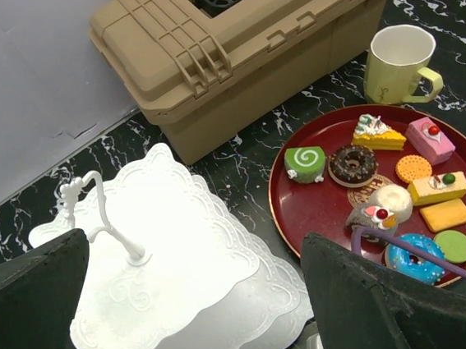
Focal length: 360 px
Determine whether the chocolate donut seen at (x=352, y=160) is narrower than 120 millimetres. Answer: yes
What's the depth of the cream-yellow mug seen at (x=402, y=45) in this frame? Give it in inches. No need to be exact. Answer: ~20 inches
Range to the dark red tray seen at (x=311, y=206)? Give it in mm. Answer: ~538 millimetres
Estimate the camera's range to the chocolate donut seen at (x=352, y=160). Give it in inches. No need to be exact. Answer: ~21 inches
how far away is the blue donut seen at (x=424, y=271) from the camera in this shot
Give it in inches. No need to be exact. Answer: ~17 inches
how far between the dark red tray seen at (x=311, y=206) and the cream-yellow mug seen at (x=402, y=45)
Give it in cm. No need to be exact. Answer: ~27 centimetres
